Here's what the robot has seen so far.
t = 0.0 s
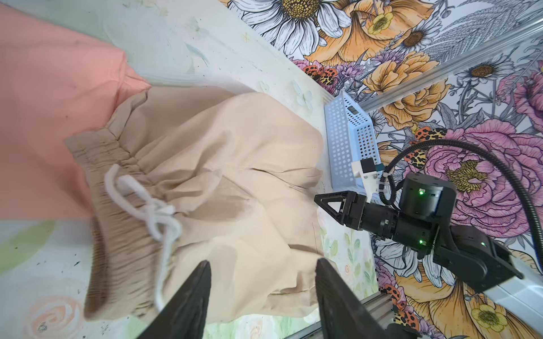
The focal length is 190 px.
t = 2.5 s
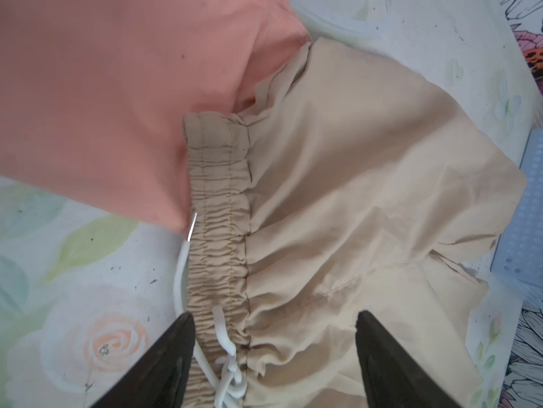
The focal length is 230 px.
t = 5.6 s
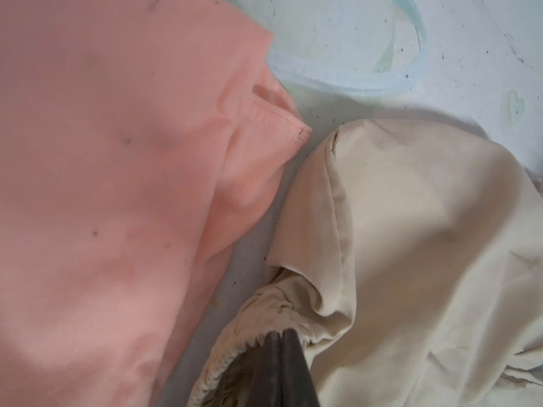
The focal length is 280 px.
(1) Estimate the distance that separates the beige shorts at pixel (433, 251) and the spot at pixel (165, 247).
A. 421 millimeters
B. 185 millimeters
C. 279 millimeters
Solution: B
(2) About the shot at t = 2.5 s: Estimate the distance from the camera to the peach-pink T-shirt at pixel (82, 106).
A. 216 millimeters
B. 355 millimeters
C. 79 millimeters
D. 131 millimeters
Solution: D
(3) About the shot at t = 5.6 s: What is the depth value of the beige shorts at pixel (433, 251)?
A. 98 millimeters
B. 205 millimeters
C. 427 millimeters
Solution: B
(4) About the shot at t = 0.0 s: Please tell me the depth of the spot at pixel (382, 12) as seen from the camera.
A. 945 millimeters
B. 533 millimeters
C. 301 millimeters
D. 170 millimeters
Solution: B
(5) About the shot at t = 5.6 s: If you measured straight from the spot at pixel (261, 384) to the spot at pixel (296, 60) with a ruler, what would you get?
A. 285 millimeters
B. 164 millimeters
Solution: B
